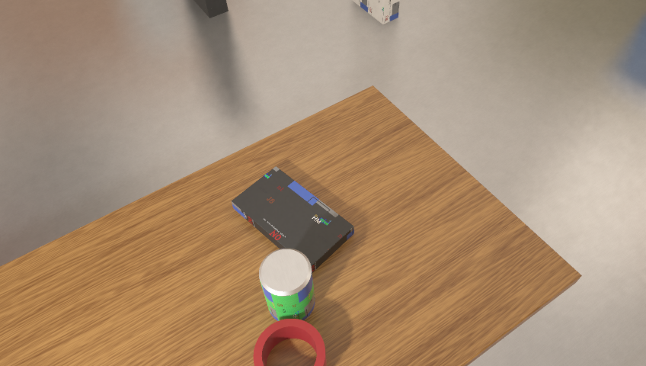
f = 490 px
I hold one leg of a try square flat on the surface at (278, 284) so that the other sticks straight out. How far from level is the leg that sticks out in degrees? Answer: 90
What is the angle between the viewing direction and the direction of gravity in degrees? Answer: 38
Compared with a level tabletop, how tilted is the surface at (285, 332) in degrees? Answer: 90
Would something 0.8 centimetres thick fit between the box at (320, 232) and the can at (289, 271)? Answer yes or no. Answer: yes
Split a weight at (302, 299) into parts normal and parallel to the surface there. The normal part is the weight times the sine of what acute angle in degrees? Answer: 0
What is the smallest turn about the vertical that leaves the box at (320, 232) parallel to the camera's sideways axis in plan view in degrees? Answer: 44
